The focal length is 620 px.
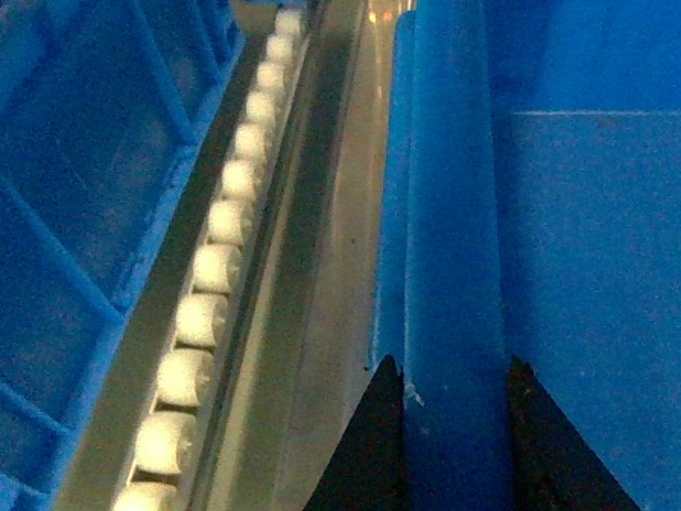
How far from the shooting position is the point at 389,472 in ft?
0.240

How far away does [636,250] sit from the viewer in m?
0.268

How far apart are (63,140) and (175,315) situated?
0.125 meters

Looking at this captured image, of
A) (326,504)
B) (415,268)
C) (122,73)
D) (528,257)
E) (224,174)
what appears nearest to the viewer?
(326,504)

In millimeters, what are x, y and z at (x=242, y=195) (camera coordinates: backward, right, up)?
(-430, -66, 42)

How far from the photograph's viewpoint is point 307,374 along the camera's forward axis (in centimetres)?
32.3

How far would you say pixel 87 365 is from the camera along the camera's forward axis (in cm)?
33.8

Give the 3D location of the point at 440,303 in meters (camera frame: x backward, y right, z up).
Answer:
(-0.092, 0.015, -0.007)

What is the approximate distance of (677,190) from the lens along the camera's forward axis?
280 mm

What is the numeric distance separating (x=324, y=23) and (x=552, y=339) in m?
0.375

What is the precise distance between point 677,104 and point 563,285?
4.84 inches

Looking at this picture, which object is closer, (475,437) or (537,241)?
(475,437)

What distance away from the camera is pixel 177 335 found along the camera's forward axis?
0.368 metres

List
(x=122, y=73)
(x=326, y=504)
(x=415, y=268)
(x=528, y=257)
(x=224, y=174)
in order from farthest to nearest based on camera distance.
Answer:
(x=224, y=174), (x=122, y=73), (x=528, y=257), (x=415, y=268), (x=326, y=504)

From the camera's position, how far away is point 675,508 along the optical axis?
21.2 centimetres

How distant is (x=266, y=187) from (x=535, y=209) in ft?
0.682

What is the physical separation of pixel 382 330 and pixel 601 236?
20.0 cm

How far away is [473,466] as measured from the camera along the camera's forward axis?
77 mm

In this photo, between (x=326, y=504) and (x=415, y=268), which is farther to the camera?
(x=415, y=268)

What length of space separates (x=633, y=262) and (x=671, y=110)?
0.096 m

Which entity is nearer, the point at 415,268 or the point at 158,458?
the point at 415,268

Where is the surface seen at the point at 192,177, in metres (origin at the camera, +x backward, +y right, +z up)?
(-0.456, -0.106, 0.057)

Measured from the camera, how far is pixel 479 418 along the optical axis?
0.084 m
